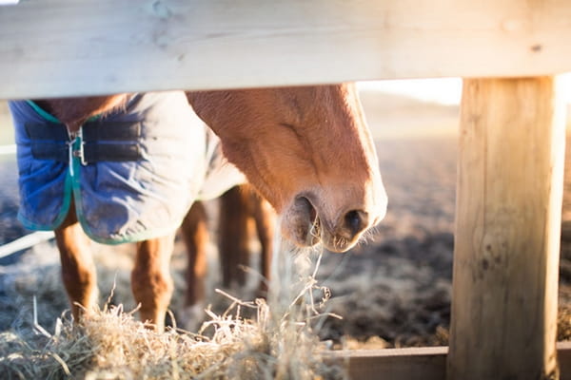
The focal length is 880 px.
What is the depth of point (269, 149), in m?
1.89
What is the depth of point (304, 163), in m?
1.84
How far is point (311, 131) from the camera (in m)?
1.82
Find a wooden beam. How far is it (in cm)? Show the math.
Pixel: (508, 231)
Edges: (500, 376), (514, 80)
Size in pixels = sqrt((514 - 500)^2 + (376 - 80)^2) = 296 px
True size: about 53.9 cm
Depth = focal length * true size / size in pixels = 880 * 53.9 / 296 = 160.2 cm
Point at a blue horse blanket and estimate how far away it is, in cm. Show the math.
Pixel: (119, 167)
Edges: (20, 173), (237, 169)
Size in pixels = sqrt((237 - 20)^2 + (173 - 169)^2) = 217 px
True size: about 56.8 cm
Depth = focal length * true size / size in pixels = 880 * 56.8 / 217 = 230.3 cm
